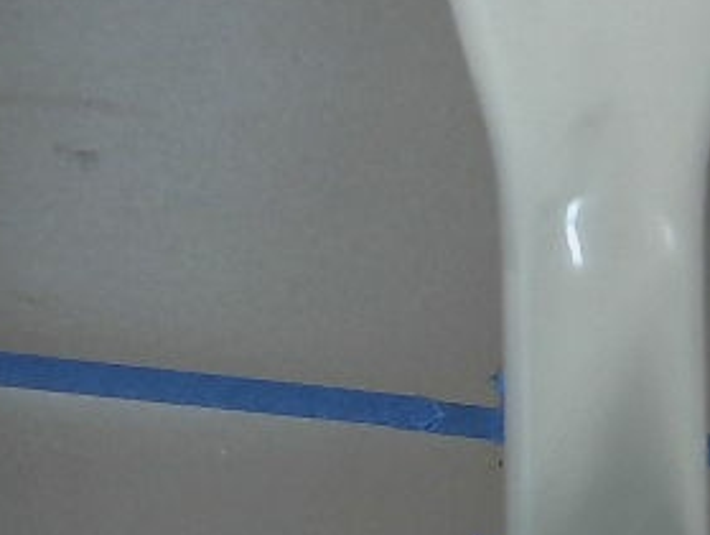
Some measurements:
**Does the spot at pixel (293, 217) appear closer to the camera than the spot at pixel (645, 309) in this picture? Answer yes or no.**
no

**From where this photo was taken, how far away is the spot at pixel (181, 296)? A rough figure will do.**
approximately 28 centimetres

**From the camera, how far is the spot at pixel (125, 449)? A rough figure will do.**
approximately 30 centimetres

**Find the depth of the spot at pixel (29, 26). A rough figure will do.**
approximately 25 centimetres

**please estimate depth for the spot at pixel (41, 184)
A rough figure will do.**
approximately 27 centimetres

